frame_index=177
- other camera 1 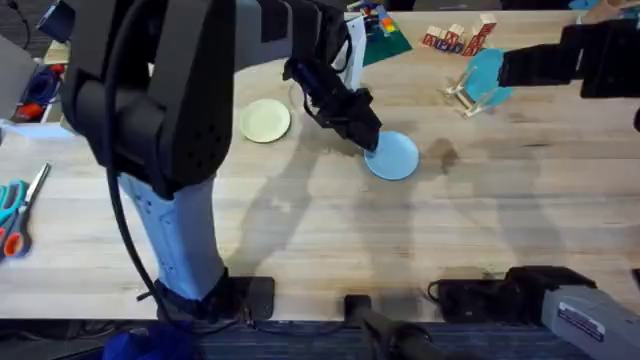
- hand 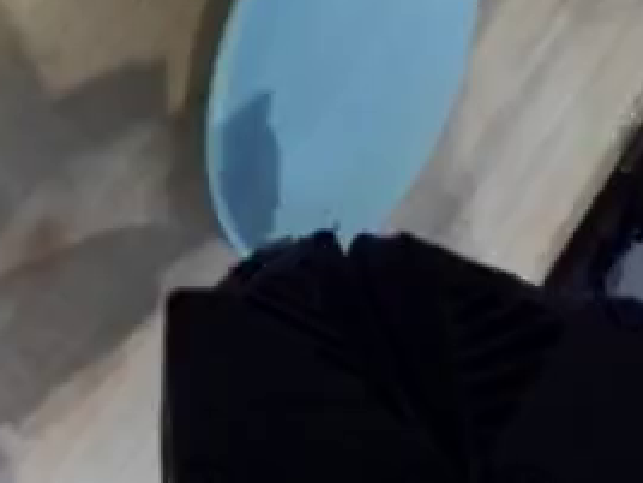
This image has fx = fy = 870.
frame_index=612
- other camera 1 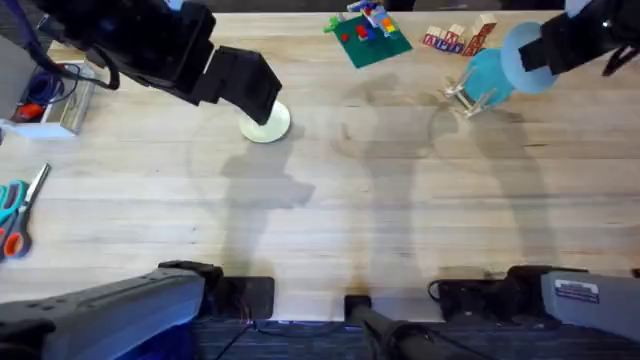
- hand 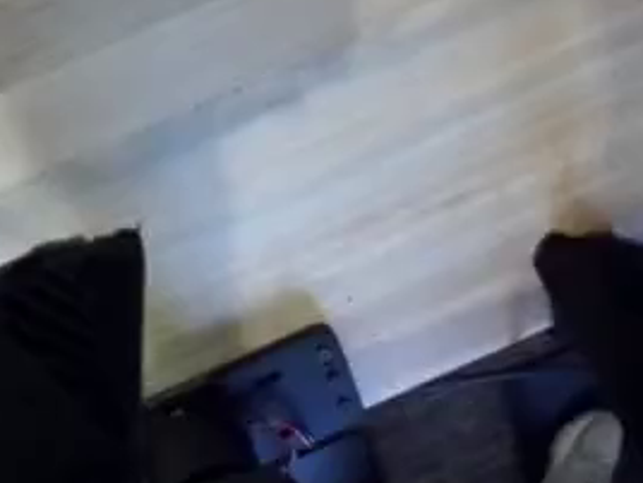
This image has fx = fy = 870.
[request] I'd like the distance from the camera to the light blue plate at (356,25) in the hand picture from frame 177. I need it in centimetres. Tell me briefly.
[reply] Depth: 23.2cm.
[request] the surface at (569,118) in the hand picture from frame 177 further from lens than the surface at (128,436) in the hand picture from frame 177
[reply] yep
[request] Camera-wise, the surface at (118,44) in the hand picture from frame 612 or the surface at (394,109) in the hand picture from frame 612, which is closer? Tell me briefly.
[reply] The surface at (118,44) in the hand picture from frame 612.
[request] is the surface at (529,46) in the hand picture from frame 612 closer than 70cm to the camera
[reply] yep
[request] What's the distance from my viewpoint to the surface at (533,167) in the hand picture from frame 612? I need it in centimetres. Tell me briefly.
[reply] Approximately 51.8cm.
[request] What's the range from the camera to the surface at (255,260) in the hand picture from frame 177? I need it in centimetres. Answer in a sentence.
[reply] I'd say 17.9cm.
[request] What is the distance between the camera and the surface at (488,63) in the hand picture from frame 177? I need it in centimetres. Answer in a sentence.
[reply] It's 31.7cm away.
